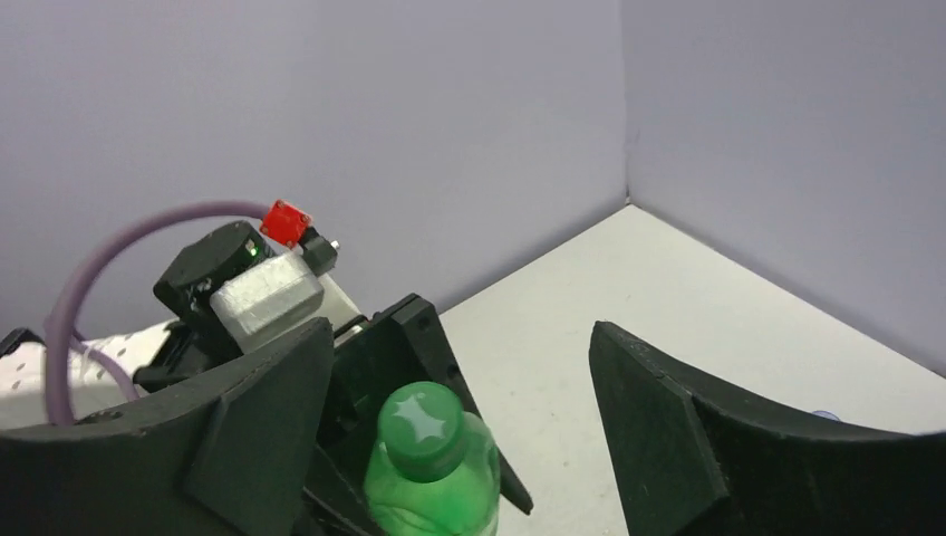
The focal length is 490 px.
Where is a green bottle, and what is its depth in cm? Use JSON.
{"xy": [432, 480], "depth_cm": 17.7}
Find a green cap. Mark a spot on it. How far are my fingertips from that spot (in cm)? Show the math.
Where the fingertips would meet: pixel (459, 327), depth ≈ 14.9 cm
Green cap: pixel (422, 429), depth ≈ 16.6 cm
Ahead = object depth − fingertip depth = 16.6 − 14.9 = 1.7 cm
Right of the fingertips ≈ -1.3 cm
Down from the fingertips ≈ 3.7 cm
Distance = √(ahead² + right² + down²) = √(1.7² + (-1.3)² + 3.7²) = 4.3 cm
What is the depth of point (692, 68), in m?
0.721
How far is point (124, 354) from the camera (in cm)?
36.3
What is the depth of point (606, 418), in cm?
13.1
